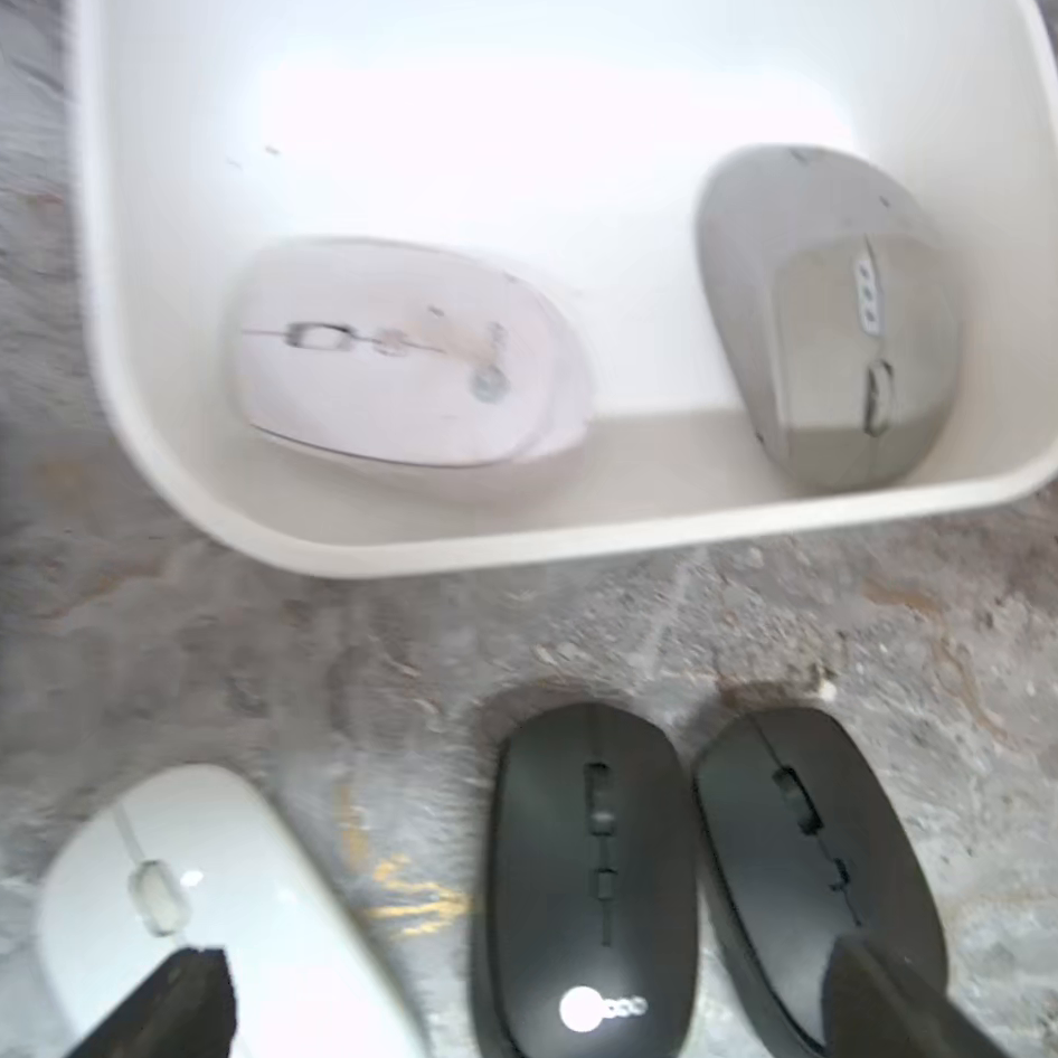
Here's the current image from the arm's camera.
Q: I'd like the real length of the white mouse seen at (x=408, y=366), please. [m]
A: 0.099 m.
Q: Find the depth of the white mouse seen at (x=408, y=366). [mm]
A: 191 mm.
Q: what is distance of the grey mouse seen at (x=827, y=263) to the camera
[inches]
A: 8.2 in.
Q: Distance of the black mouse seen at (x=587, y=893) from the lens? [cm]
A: 18.7 cm.
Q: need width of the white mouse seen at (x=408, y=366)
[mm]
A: 64 mm.
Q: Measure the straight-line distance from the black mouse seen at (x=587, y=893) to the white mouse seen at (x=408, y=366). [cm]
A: 13.2 cm.
